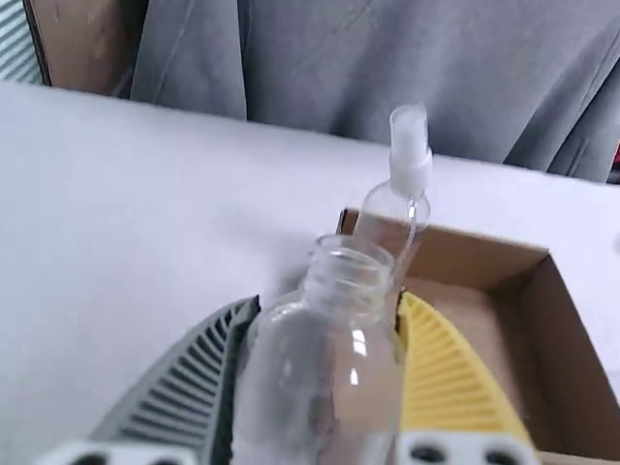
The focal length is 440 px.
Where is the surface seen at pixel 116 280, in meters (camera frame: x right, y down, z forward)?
(-0.130, 0.031, 0.291)

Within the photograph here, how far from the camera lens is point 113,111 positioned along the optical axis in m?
0.446

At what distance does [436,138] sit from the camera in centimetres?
48.7

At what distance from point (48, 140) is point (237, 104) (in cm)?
18.2

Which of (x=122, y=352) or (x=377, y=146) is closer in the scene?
(x=122, y=352)

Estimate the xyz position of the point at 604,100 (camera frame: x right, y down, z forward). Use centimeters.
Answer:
(30.1, -13.7, 44.9)

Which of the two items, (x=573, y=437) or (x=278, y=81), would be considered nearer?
(x=573, y=437)

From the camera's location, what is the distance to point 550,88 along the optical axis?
441mm

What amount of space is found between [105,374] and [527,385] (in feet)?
0.845

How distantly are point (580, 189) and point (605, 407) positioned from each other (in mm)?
285

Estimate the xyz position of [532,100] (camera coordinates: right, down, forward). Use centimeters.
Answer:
(22.5, -13.6, 44.9)

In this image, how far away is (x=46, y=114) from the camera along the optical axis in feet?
1.393

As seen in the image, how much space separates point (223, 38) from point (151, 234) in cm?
21.2

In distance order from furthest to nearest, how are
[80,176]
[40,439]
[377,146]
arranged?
[377,146] → [80,176] → [40,439]

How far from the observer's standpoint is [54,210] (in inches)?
12.98

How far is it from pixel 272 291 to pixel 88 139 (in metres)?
0.240

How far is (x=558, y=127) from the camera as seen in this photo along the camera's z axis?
474 millimetres

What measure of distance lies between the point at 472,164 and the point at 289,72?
0.214 meters

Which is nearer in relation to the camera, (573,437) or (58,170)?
(573,437)

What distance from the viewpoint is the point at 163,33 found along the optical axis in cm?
42.8

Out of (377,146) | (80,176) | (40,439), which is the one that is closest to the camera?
(40,439)

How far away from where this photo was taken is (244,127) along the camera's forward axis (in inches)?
18.11

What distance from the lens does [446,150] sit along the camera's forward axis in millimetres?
495
